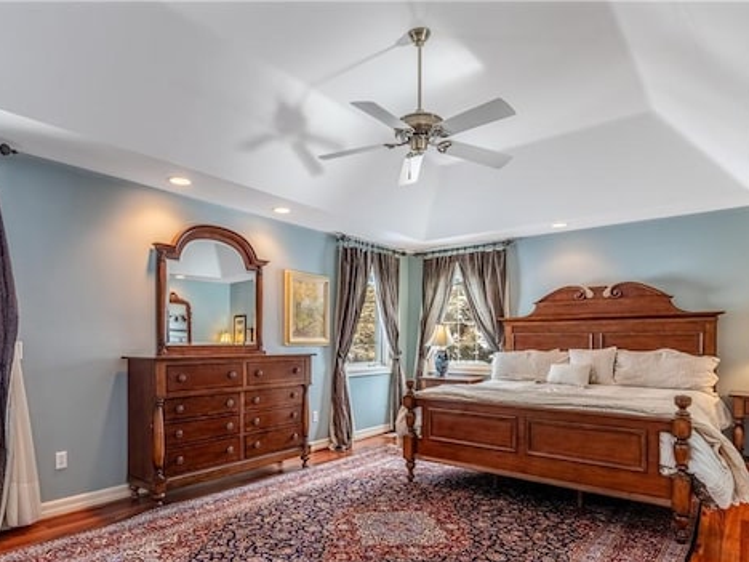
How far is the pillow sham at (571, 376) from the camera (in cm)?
453.5
